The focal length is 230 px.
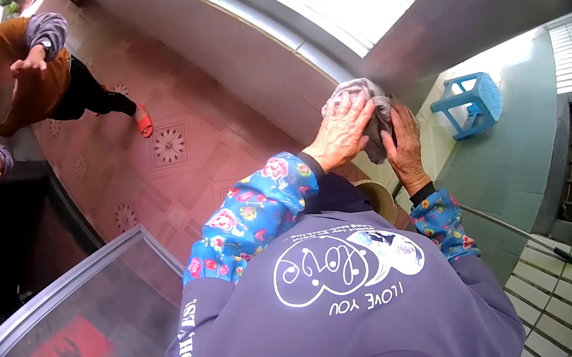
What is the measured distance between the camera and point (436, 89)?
1.19 meters

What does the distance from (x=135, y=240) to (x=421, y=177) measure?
134.4cm

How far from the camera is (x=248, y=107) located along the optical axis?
1177mm

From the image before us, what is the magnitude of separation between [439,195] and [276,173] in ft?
0.97

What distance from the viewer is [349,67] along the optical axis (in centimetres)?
40.2

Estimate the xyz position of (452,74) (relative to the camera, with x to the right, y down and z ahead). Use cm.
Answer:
(120.0, -75.2, 116.8)

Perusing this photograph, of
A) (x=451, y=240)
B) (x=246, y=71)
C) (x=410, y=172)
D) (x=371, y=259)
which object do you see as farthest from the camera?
(x=246, y=71)

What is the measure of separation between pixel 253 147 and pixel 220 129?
0.21 meters

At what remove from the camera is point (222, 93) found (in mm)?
1130

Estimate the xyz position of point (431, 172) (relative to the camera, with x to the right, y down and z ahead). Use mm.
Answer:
(924, -36, 1227)

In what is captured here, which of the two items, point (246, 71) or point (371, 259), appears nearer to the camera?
point (371, 259)

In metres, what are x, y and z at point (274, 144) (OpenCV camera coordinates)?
(-0.060, -0.187, 1.235)

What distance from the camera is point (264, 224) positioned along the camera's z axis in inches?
12.27

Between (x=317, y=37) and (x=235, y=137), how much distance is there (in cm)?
89.9

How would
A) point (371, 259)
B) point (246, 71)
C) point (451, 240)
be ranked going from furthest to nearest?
point (246, 71)
point (451, 240)
point (371, 259)

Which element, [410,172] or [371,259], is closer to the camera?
[371,259]

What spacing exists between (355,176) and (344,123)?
90.4cm

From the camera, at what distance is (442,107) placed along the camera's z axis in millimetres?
1113

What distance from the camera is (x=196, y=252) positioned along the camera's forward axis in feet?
0.81

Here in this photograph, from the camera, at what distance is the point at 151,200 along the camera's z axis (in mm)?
1201

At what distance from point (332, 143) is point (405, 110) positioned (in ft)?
0.55

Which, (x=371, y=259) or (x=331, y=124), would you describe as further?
(x=331, y=124)

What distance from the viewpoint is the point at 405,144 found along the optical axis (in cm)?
36.9
